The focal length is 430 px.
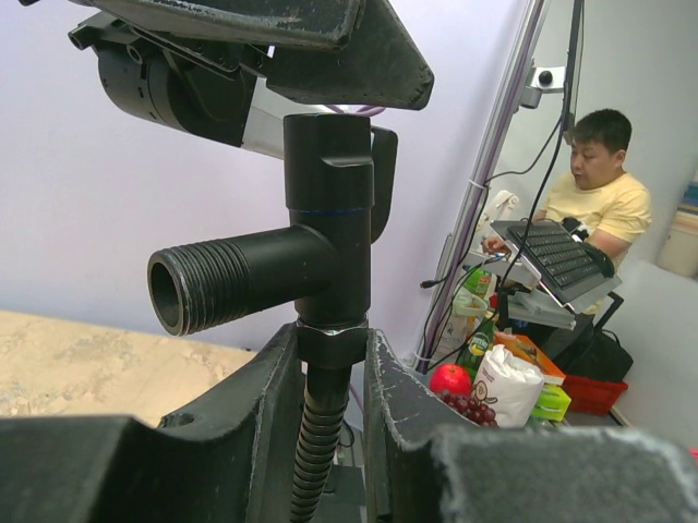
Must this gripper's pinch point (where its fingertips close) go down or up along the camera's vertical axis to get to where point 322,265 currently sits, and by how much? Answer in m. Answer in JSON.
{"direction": "up", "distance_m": 0.024}

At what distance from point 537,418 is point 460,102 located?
0.63m

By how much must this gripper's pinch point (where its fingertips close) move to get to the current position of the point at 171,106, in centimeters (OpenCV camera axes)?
(-9.2, -11.1, 8.2)

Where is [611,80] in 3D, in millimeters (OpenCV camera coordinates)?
(1266, -917, 2083)

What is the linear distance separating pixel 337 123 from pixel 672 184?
282.8 centimetres

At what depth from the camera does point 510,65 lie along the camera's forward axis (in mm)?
755

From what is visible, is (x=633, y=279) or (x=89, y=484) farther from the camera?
(x=633, y=279)

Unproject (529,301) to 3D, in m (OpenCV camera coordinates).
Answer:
(0.586, 0.123, 1.432)

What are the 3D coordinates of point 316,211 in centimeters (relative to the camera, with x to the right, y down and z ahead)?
(-1.1, -1.5, 11.7)

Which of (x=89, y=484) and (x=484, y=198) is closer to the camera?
(x=89, y=484)

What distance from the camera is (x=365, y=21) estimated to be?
0.492 ft

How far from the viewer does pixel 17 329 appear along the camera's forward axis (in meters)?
0.73

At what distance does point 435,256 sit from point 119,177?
62.3 cm

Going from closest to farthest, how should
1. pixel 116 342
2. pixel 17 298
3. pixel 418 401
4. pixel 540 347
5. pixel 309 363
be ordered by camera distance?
pixel 418 401 < pixel 309 363 < pixel 116 342 < pixel 17 298 < pixel 540 347

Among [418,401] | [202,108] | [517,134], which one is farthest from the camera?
[517,134]

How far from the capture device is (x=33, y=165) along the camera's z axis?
75.1 centimetres

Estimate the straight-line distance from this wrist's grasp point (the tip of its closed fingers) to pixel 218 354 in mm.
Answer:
729

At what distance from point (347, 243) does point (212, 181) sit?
0.73 meters

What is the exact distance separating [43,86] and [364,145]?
840 mm

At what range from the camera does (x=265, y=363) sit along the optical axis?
103 mm

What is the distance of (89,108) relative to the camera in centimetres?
72.9

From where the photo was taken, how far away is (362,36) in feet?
0.49

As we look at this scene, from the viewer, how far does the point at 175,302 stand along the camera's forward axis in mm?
104

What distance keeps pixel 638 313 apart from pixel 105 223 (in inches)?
107.98

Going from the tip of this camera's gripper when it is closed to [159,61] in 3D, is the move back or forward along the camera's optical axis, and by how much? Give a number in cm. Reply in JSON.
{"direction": "forward", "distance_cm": 7.6}

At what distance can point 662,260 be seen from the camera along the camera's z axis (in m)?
2.42
